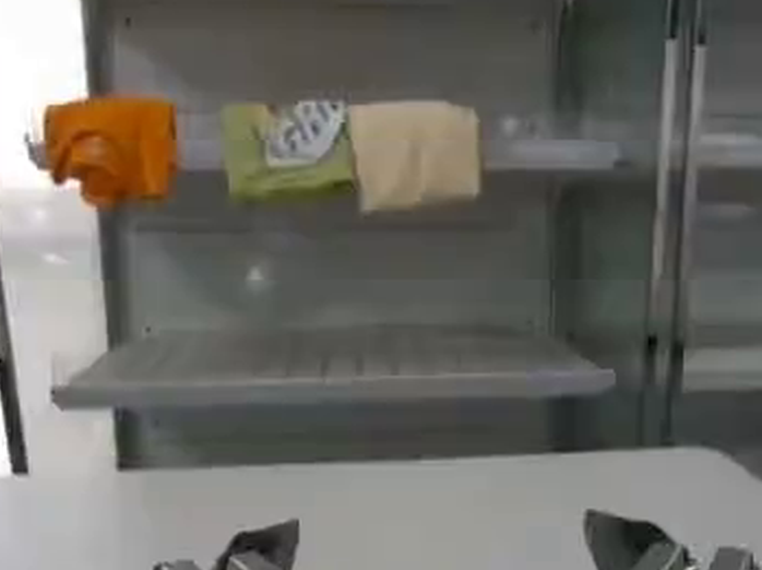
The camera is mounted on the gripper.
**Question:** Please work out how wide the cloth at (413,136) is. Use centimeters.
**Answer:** I'd estimate 19.0 centimeters.

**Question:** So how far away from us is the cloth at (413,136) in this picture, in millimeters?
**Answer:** Estimated at 1092 millimeters.

